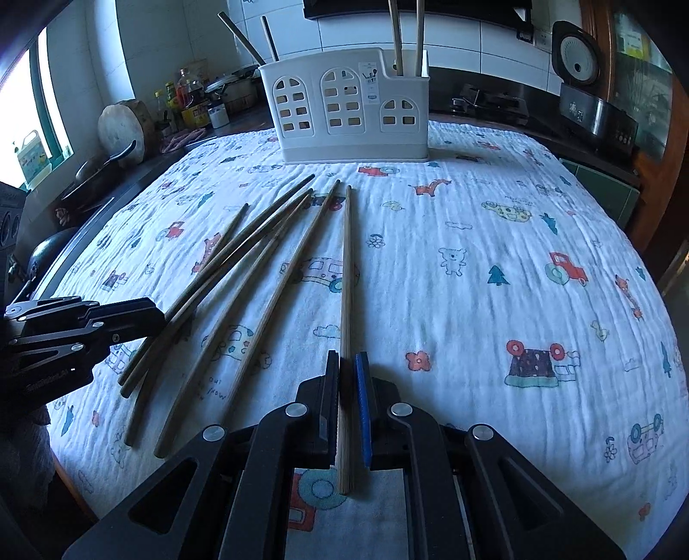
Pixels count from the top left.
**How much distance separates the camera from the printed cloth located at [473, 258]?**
roughly 6.6 inches

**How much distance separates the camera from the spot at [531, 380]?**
roughly 4.2 inches

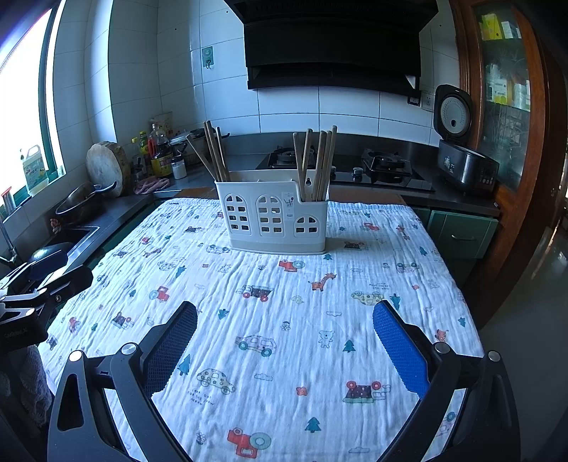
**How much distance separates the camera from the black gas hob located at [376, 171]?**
roughly 32.9 inches

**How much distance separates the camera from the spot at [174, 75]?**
roughly 36.5 inches

